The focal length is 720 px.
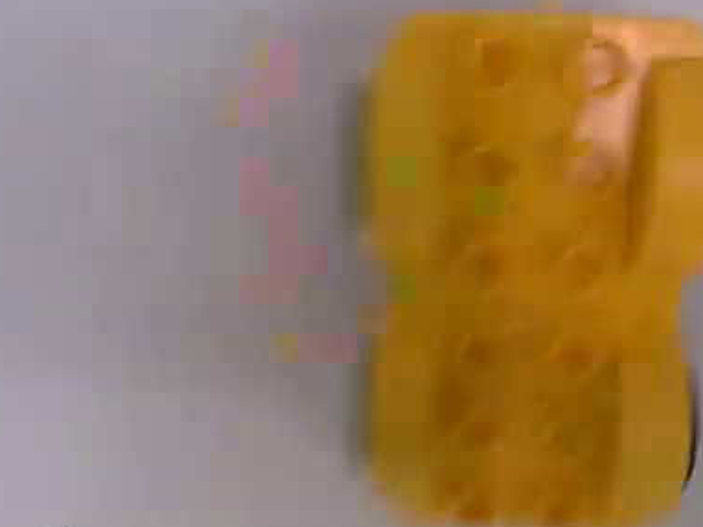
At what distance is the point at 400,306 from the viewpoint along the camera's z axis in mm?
122

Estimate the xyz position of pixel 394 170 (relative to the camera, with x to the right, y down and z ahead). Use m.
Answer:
(0.007, -0.014, 0.111)

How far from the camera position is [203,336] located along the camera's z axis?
0.154 m

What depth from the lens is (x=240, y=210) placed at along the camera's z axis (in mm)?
145

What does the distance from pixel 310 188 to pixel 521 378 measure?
5.4cm

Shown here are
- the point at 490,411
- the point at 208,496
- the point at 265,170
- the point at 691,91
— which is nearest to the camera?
the point at 691,91

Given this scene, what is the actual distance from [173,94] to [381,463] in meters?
0.078

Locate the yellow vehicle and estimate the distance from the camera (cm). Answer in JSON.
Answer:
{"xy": [527, 286], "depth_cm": 11.4}

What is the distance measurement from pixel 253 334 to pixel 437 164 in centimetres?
6.1

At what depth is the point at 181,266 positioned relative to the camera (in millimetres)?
150

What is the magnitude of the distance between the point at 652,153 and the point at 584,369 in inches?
1.48

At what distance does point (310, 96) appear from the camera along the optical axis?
136mm

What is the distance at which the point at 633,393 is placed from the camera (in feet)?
0.374

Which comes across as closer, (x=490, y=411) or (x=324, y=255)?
(x=490, y=411)

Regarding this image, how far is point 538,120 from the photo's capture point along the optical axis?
0.107m

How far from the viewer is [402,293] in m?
0.121

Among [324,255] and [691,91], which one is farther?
[324,255]

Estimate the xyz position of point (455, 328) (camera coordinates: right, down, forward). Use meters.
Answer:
(0.017, 0.011, 0.119)
